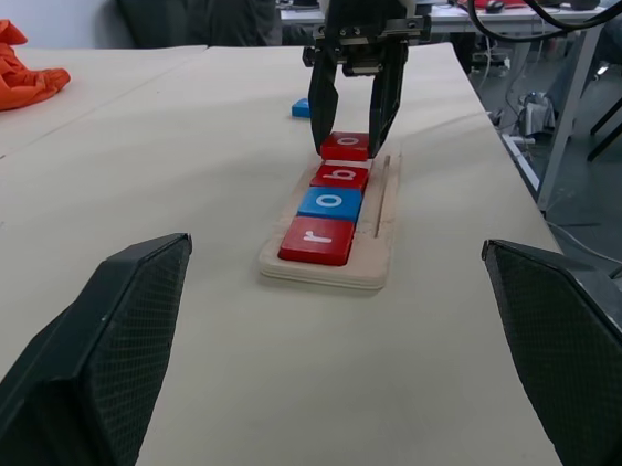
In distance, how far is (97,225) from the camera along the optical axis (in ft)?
0.78

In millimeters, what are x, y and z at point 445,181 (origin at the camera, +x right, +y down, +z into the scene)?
(83, -32, 269)

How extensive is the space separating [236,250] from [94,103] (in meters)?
0.35

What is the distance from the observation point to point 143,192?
0.888 feet

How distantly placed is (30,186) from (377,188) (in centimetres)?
22.8

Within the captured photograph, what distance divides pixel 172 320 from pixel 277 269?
0.329 feet

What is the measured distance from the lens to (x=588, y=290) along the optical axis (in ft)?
0.23

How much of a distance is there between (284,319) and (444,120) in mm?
271

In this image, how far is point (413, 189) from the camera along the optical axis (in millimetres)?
262

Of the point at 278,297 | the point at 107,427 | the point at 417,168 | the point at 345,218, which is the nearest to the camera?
the point at 107,427

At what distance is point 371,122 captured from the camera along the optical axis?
0.903 feet

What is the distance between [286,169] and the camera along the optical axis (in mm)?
289

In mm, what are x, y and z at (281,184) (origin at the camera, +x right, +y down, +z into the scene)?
(-19, -30, 272)

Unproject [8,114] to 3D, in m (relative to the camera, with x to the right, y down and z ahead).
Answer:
(-0.310, -0.122, 0.435)

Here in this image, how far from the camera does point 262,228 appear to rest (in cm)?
23.1

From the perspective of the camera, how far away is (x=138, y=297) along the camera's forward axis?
0.233 ft

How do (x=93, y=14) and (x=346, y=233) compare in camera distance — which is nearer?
(x=346, y=233)

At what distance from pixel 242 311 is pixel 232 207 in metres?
0.09

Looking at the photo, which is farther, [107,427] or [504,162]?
[504,162]

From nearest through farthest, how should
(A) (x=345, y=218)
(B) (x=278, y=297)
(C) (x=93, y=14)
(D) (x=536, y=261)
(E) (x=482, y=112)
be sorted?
(D) (x=536, y=261), (B) (x=278, y=297), (A) (x=345, y=218), (E) (x=482, y=112), (C) (x=93, y=14)

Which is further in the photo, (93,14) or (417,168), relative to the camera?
(93,14)

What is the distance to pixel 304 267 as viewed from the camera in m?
0.19

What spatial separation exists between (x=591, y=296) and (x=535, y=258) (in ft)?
0.05
